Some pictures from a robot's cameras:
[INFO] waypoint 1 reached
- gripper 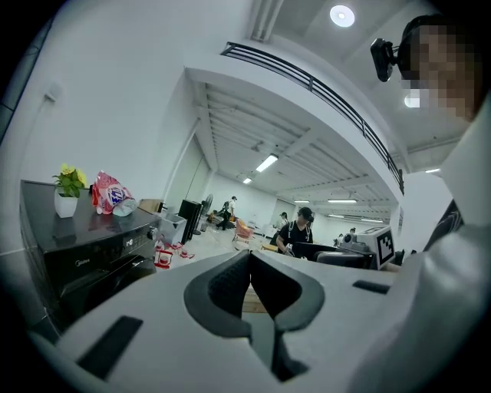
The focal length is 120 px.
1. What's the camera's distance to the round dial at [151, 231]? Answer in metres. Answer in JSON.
{"answer_m": 0.46}
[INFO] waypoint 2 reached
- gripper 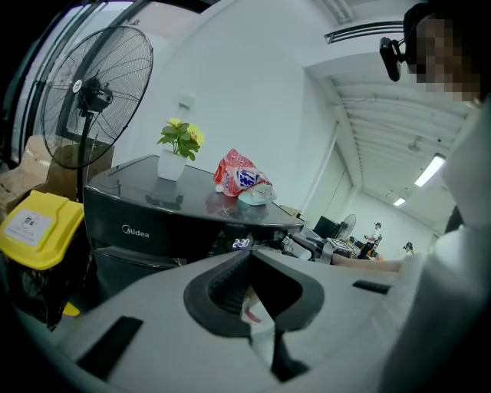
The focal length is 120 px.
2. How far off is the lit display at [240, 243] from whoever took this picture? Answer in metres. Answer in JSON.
{"answer_m": 0.24}
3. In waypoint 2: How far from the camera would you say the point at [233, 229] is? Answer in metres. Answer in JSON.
{"answer_m": 0.22}
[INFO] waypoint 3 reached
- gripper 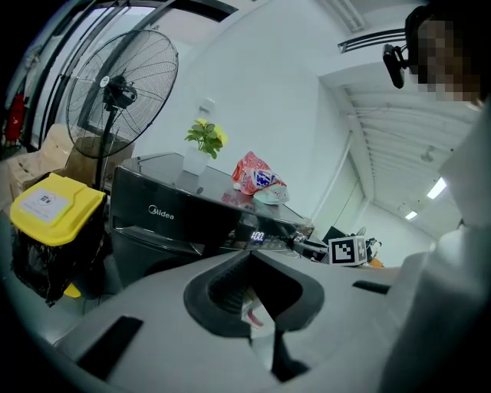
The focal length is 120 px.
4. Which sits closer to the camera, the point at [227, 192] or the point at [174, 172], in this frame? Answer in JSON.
{"answer": "point at [174, 172]"}
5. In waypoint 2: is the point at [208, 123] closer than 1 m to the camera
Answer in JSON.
{"answer": true}
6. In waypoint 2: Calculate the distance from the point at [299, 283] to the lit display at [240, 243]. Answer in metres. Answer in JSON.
{"answer_m": 0.20}
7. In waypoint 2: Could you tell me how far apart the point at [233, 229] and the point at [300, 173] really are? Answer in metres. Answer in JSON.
{"answer_m": 1.51}
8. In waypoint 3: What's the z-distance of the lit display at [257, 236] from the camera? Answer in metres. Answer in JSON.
{"answer_m": 0.26}
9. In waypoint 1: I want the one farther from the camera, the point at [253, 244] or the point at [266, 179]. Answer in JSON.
{"answer": "point at [266, 179]"}
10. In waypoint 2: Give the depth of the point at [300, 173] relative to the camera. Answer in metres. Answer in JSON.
{"answer_m": 1.49}
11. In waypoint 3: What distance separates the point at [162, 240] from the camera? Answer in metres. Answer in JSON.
{"answer_m": 0.18}
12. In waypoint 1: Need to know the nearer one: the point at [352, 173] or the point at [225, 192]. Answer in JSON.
{"answer": "point at [352, 173]"}
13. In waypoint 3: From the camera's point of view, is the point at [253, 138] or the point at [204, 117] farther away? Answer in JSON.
{"answer": "point at [253, 138]"}
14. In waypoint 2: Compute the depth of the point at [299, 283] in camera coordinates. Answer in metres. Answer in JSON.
{"answer_m": 0.05}
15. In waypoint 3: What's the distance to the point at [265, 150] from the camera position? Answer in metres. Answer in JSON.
{"answer_m": 1.03}
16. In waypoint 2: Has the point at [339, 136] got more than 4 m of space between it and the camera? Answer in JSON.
{"answer": false}
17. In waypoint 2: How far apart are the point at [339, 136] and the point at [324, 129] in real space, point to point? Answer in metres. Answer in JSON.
{"answer_m": 0.82}
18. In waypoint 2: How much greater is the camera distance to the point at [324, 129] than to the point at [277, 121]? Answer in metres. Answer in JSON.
{"answer_m": 0.42}
